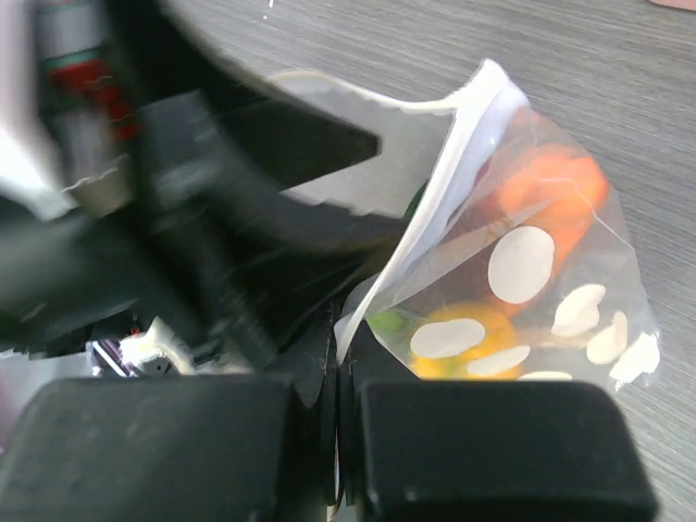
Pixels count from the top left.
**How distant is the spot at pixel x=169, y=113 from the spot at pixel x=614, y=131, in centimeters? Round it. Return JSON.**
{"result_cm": 34}

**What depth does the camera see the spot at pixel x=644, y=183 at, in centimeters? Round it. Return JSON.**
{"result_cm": 31}

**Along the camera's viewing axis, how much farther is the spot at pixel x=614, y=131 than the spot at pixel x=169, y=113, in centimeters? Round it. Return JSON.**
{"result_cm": 23}

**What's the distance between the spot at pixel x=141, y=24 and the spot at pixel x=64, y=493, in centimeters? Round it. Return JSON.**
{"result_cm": 13}

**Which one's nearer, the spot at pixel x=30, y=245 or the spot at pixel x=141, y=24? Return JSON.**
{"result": "spot at pixel x=30, y=245"}

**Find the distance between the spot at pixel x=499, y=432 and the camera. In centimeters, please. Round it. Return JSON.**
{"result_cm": 3}

